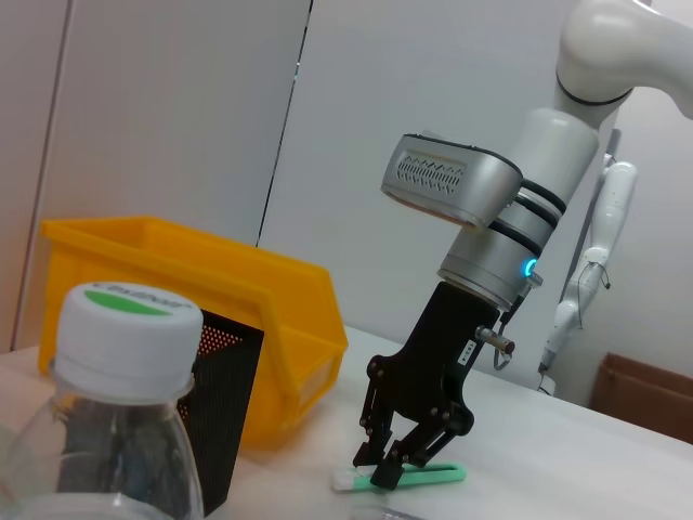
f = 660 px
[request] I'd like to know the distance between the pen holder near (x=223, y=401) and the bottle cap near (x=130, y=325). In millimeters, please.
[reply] 228 mm
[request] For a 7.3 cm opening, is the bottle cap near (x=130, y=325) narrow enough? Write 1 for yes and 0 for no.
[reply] 1
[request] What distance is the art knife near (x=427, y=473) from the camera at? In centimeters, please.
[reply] 49 cm
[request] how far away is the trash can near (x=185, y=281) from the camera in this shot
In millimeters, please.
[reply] 456 mm
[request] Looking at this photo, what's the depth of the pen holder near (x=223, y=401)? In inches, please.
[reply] 14 in
